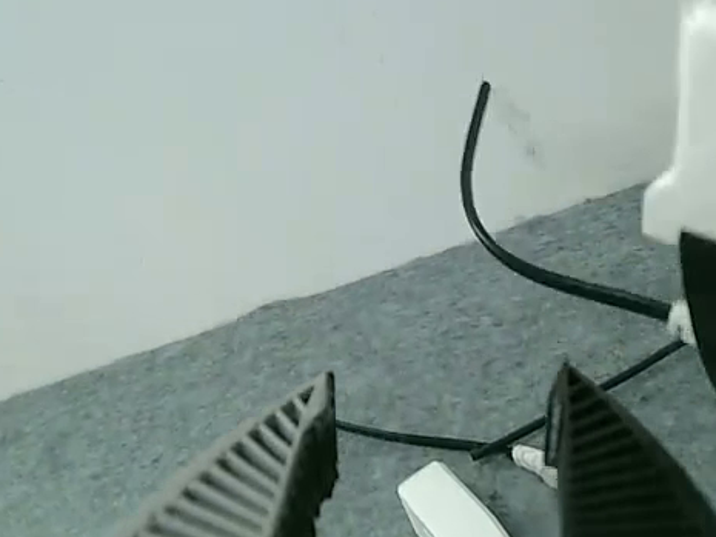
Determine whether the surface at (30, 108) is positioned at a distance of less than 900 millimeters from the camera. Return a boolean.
true

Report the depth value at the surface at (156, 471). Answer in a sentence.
Measured from the camera, the surface at (156, 471) is 377 millimeters away.

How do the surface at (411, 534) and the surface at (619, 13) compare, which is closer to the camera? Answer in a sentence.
Between the surface at (411, 534) and the surface at (619, 13), the one more in the foreground is the surface at (411, 534).

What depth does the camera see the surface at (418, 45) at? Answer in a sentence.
The camera is separated from the surface at (418, 45) by 423 millimeters.

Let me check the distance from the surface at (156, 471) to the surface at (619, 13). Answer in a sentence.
From the surface at (156, 471) to the surface at (619, 13) it is 378 millimeters.

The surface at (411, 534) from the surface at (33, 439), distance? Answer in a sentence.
The direct distance between the surface at (411, 534) and the surface at (33, 439) works out to 286 millimeters.

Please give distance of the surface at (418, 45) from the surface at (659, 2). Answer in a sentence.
The estimated distance from the surface at (659, 2) to the surface at (418, 45) is 151 millimeters.

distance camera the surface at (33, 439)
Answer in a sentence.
The estimated depth of the surface at (33, 439) from the camera is 454 millimeters.

